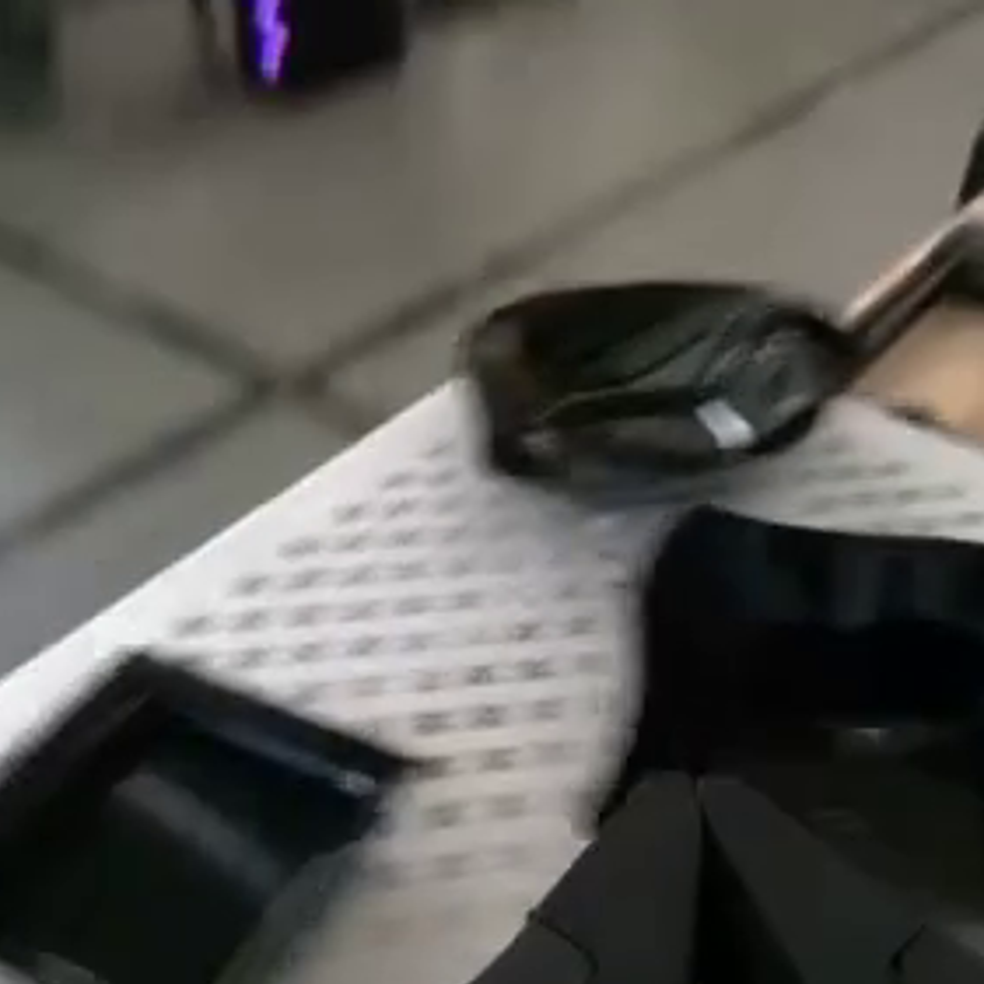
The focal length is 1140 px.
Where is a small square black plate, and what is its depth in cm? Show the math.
Pixel: (127, 873)
Opposite edges: (15, 764), (307, 917)
Size in pixels = √((307 − 15)² + (917 − 764)²) = 330 px
True size ≈ 5.6 cm
Depth = focal length × true size ÷ size in pixels = 1140 × 5.6 ÷ 330 = 19.3 cm
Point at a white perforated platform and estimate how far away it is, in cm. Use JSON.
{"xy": [407, 600], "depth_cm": 24.8}
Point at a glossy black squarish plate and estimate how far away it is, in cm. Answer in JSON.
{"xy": [884, 677], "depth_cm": 22.1}
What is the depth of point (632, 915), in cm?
7.4
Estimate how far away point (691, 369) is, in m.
0.27
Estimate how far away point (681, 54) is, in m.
3.62
